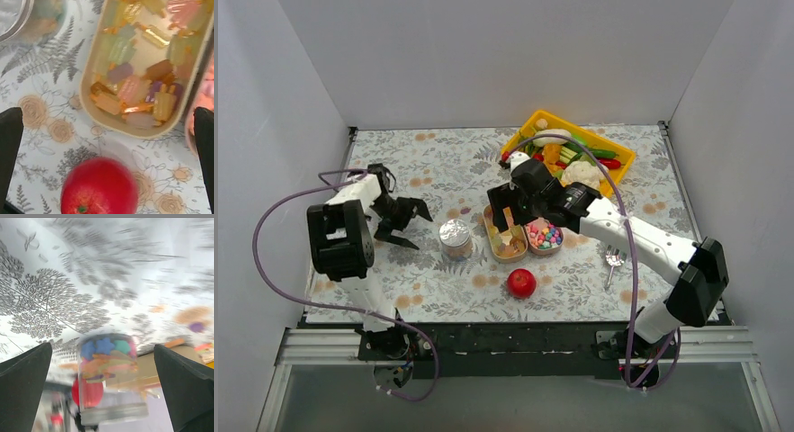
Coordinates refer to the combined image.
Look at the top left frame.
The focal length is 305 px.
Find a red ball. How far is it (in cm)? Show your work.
Location: (98, 197)
Endpoints: (61, 195), (138, 201)
Size in the image = √((138 − 61)² + (201 − 195)²) = 77 px
Actual size ≈ 7.6 cm
Depth = focal length × actual size ÷ size in the image = 305 × 7.6 ÷ 77 = 30.1 cm
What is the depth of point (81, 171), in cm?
29.5
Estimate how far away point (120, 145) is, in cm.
33.9
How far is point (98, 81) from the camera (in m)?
0.323
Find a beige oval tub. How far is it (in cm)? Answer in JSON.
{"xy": [152, 35], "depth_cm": 31.5}
